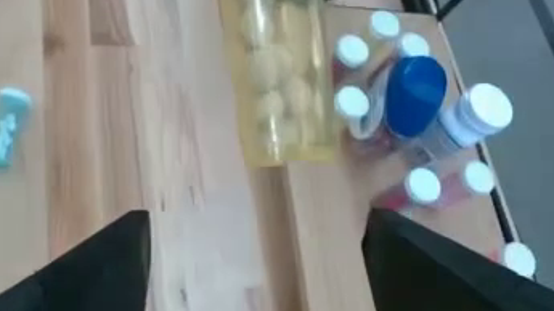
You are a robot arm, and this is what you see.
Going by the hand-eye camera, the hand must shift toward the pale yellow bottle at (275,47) up.
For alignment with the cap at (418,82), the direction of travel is right.
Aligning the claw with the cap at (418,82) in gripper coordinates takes 14.2 centimetres right and 3.8 centimetres down.
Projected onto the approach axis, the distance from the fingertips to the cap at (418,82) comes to 28.4 centimetres.
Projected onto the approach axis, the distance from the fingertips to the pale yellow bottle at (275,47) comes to 1.3 centimetres.
